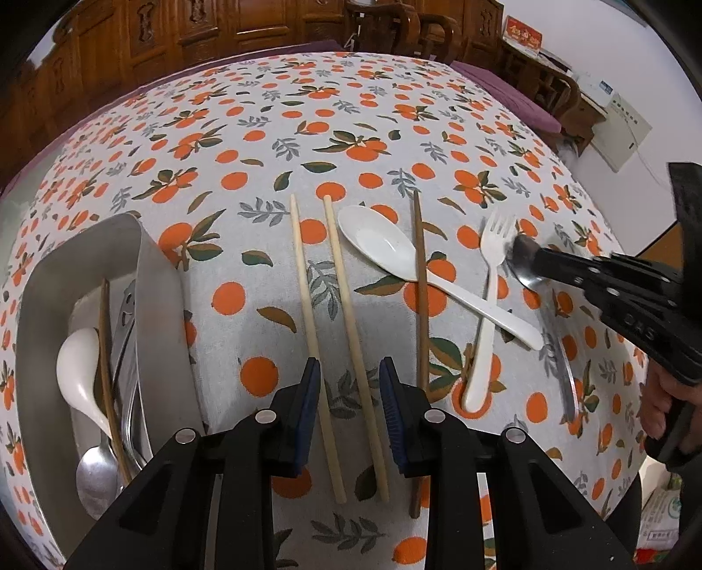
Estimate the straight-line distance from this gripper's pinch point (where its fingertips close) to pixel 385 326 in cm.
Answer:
3.4

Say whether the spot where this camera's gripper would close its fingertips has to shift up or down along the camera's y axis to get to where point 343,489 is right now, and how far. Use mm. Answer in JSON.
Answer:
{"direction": "down", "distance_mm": 61}

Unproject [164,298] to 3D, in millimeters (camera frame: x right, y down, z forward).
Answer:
(-94, 0, 112)

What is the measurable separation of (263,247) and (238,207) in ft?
0.143

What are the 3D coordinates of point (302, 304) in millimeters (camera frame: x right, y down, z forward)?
(-27, 3, 150)

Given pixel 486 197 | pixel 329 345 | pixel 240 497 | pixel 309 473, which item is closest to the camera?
pixel 240 497

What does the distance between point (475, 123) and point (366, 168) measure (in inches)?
8.61

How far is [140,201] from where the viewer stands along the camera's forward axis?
17.0 centimetres

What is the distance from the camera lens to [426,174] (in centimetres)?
21.1

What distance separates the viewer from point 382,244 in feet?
0.531

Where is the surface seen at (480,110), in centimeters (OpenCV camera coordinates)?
(20.3, -29.4, 30.9)

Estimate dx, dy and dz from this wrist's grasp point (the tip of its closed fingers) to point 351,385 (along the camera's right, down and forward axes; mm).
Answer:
(1, 10, 5)

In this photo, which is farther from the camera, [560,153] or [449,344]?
[560,153]

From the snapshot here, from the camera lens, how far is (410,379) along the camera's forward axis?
140 millimetres

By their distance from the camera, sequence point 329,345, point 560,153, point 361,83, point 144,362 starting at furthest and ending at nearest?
1. point 560,153
2. point 361,83
3. point 329,345
4. point 144,362

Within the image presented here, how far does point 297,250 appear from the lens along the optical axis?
0.164 m

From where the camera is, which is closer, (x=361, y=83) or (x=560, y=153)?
(x=361, y=83)

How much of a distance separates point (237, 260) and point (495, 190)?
0.232 meters

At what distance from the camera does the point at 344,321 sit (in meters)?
0.149

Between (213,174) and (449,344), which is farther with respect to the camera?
(213,174)

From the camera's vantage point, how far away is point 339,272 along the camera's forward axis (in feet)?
0.525

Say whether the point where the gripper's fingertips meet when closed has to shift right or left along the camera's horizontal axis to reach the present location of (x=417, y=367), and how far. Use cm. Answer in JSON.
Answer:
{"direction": "right", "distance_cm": 3.7}

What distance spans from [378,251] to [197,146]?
0.692 feet

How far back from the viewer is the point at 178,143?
20.5 cm

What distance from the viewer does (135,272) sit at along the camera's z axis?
0.140 m

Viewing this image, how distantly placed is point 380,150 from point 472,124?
0.575 ft

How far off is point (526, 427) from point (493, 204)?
0.185 meters
